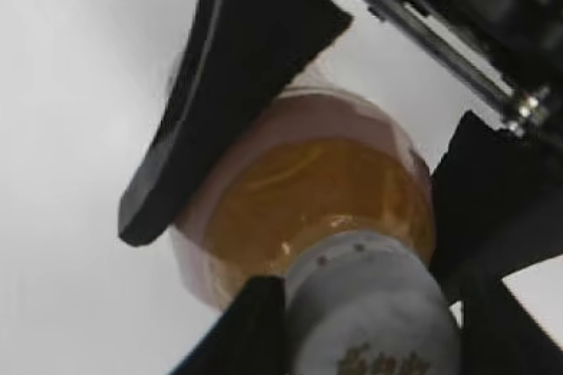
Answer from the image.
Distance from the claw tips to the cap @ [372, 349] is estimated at 1.3 centimetres.
